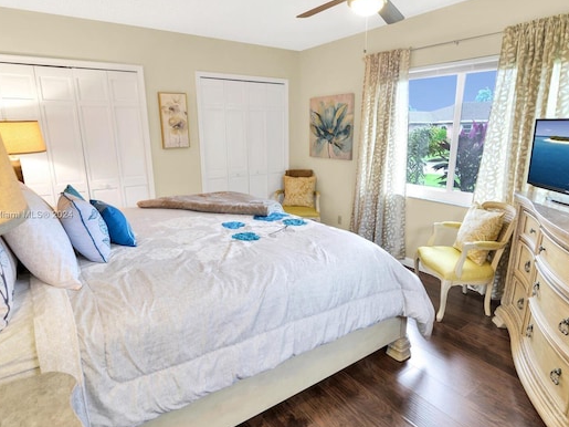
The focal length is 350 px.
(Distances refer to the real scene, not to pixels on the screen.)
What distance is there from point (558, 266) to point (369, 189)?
2407mm

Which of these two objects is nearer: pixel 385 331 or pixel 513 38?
pixel 385 331

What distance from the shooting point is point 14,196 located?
54 centimetres

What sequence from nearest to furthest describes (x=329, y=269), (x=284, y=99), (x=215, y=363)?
(x=215, y=363) → (x=329, y=269) → (x=284, y=99)

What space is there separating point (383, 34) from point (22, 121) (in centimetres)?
369

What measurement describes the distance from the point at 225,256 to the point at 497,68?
2768 millimetres

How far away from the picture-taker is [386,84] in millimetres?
3745

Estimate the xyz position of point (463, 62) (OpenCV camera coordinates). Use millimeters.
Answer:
(1630, -1372, 3184)

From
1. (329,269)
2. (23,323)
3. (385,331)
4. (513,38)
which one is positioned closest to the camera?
(23,323)

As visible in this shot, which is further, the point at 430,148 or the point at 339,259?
the point at 430,148

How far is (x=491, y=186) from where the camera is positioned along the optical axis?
3.06m

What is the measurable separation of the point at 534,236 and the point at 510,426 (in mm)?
1111

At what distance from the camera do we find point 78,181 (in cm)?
373

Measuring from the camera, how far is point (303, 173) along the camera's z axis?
5.08m

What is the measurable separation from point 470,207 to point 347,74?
2196 mm

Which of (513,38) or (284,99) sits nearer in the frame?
(513,38)

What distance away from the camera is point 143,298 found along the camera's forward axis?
145cm

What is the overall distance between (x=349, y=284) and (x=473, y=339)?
1.30m

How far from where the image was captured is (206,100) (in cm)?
438

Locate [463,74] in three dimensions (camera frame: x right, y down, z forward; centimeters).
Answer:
(168, -130, 329)

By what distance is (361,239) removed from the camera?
2.26m

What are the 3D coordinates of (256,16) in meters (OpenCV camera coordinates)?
(-0.27, -1.95, 3.47)

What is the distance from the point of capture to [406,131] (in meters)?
3.68
